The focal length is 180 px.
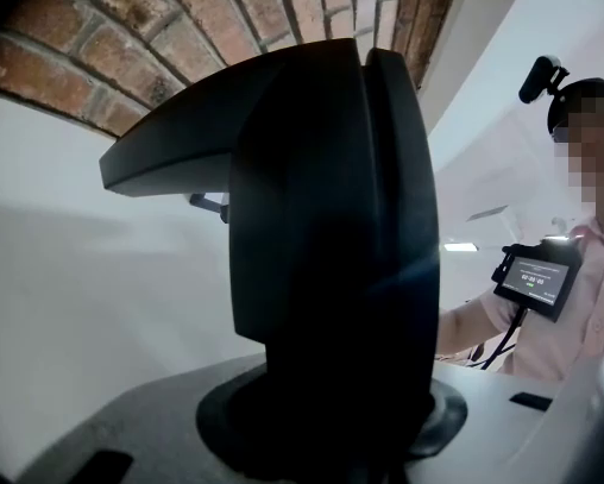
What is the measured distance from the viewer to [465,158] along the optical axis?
5.583 feet

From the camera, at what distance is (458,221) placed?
98.26 inches

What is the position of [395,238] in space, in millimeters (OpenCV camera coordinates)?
(24, -1, 43)

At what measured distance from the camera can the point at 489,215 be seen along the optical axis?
169.3cm

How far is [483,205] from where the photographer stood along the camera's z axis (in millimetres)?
1805

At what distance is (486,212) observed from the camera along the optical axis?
175.6 cm

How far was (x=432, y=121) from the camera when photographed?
46.4cm

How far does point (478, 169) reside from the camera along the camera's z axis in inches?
62.68

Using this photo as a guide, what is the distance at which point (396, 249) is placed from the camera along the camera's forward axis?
1.67 inches

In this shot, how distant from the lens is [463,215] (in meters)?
2.33
